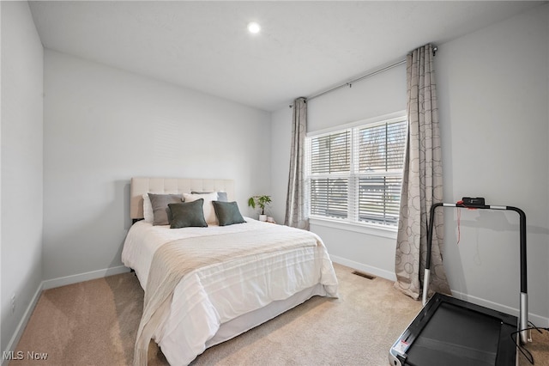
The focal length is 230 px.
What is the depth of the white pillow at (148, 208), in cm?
303.6
